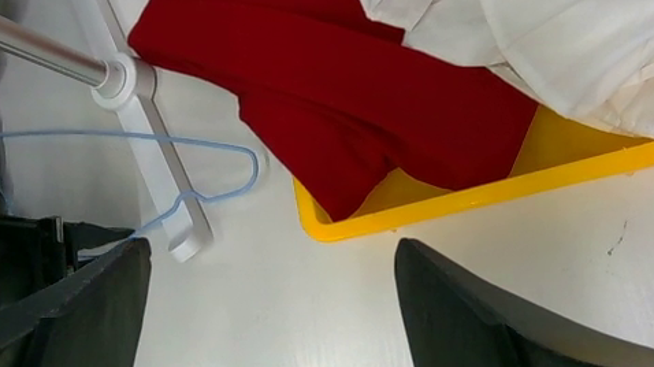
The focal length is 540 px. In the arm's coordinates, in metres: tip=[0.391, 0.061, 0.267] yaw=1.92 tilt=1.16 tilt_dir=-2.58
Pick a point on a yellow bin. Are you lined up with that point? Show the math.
Yellow bin: at (563, 141)
Going straight down, the gripper lands at: (435, 287)
Error right in the picture ≈ 0.090 m
Error up in the picture ≈ 0.091 m
Picture right, in the arm's axes = (cos(yaw), sin(yaw)) = (cos(1.92), sin(1.92)) = (-0.342, 0.940)
Picture up, in the arm's axes = (-sin(yaw), cos(yaw)) = (-0.940, -0.342)
Move = error right · picture right + error up · picture up = 0.090 · (-0.342, 0.940) + 0.091 · (-0.940, -0.342) = (-0.116, 0.053) m
Goal = tip + move = (0.391, 0.061) + (-0.116, 0.053) = (0.275, 0.114) m
Distance to move = √((-0.116)² + 0.053²) = 0.128 m
Lined up (within 0.02 m)? 0.128 ≥ 0.02, so no
